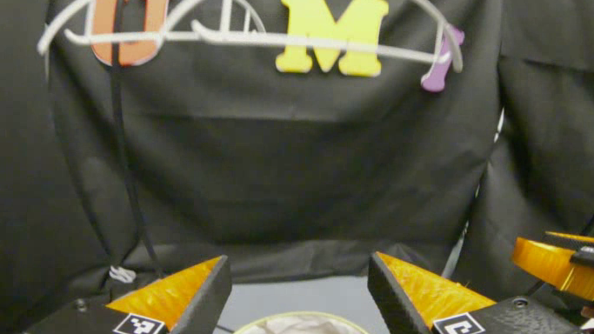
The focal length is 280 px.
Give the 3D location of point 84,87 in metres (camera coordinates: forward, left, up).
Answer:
(0.624, 0.657, 0.252)

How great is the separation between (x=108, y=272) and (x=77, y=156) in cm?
57.6

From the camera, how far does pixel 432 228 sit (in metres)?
1.039

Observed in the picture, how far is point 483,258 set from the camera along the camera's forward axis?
0.836 meters

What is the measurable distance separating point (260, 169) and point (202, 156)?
18.4cm

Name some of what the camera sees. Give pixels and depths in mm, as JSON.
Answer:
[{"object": "floor", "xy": [305, 293], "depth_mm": 1084}]

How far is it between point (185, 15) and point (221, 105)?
31.5 centimetres

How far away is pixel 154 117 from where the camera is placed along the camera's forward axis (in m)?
0.714

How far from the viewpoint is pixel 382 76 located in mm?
734

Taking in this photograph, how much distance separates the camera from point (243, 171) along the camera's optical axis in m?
0.839

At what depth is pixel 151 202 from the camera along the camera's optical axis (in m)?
0.865

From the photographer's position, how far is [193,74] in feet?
2.208

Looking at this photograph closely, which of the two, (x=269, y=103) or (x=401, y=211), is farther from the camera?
(x=401, y=211)

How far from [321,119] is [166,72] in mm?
471

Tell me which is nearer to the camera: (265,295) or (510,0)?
(510,0)

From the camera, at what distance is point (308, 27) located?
65.4 centimetres

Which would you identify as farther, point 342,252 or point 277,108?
point 342,252

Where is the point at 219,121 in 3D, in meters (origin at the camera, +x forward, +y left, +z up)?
(0.748, 0.220, 0.143)
